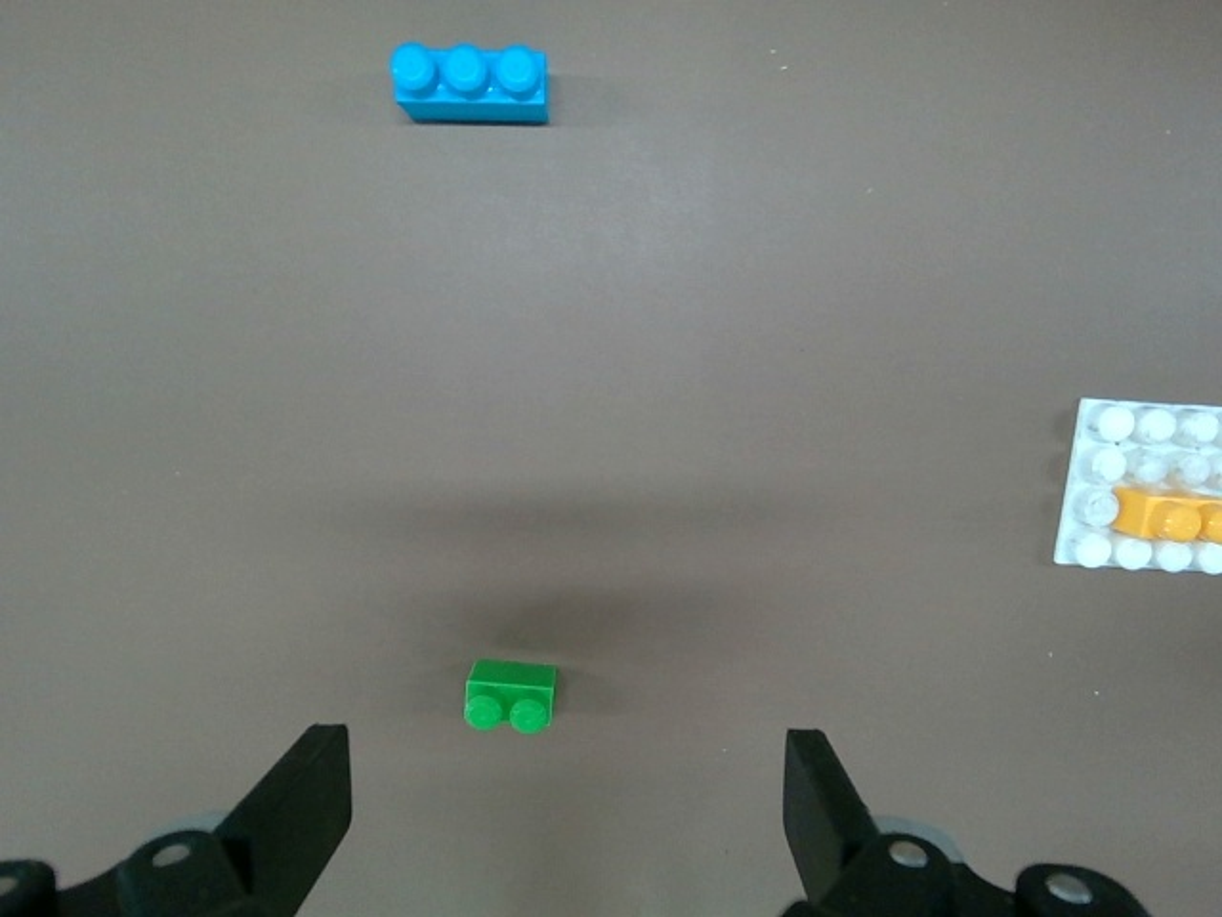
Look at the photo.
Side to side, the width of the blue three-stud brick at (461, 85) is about 4.8 cm.
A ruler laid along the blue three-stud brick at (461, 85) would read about 9.2 cm.
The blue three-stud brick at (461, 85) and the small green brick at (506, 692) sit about 40.1 cm from each other.
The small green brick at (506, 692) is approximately 6.2 cm in width.
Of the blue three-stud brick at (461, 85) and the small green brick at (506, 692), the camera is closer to the blue three-stud brick.
